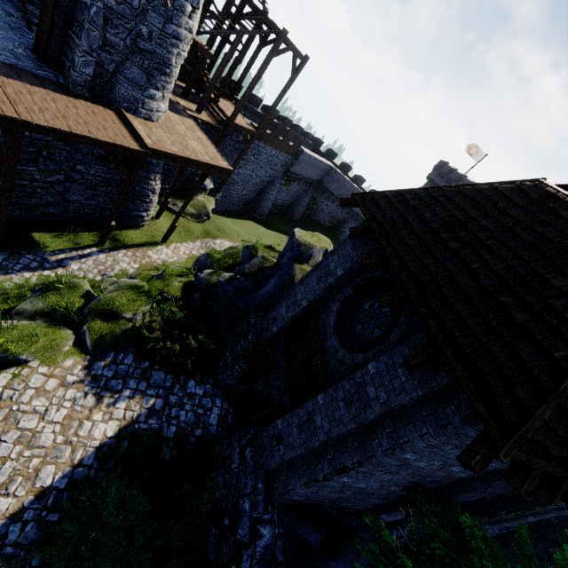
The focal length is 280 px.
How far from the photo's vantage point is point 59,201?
12914 millimetres

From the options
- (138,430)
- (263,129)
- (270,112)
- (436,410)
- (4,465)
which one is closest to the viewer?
(436,410)

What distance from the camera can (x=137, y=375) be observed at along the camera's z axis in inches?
348

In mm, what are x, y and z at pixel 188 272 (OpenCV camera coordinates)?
(-4325, -543, 12875)

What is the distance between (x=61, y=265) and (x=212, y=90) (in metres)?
13.3

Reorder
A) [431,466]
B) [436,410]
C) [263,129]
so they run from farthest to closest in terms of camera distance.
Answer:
[263,129]
[431,466]
[436,410]

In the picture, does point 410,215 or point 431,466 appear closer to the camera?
point 431,466

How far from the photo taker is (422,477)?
233 inches

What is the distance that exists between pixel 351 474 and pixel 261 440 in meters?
2.74

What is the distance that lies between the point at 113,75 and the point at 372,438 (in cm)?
1497

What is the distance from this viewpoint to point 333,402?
607 centimetres

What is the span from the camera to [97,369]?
841cm

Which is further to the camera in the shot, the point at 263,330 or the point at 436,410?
the point at 263,330

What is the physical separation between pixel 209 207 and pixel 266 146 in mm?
8465

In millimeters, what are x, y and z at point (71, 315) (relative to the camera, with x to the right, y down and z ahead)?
(-6689, 992, 8938)

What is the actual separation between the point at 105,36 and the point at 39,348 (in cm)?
1072

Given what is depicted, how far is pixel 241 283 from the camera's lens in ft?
36.0

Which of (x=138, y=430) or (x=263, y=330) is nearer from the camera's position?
(x=138, y=430)

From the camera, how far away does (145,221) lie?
1653cm

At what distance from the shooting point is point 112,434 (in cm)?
754

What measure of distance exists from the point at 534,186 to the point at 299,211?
111 ft

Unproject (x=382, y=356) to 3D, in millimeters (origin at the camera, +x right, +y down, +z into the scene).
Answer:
(1952, 1440, 5652)

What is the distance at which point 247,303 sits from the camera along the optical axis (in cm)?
1102
